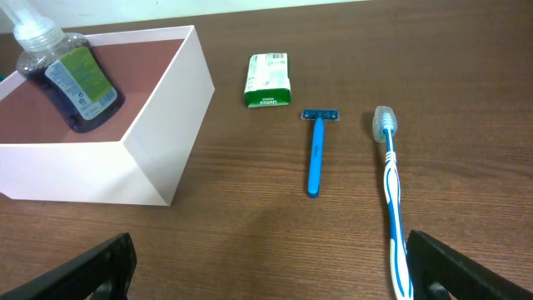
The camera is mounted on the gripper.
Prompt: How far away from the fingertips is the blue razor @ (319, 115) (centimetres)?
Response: 23.7 cm

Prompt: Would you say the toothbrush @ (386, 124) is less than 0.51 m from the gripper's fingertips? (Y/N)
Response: Y

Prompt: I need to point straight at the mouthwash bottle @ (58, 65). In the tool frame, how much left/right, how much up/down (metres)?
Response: 0.230 m left; 0.032 m up

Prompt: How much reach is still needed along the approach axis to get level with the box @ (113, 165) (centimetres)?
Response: 11.9 cm

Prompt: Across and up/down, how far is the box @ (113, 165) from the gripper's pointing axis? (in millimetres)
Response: 122 mm left; 31 mm down

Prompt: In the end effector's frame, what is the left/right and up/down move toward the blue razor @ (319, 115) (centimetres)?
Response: 6.2 cm right; 2.3 cm down

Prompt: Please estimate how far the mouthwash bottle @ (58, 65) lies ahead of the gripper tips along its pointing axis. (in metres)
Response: 0.235 m

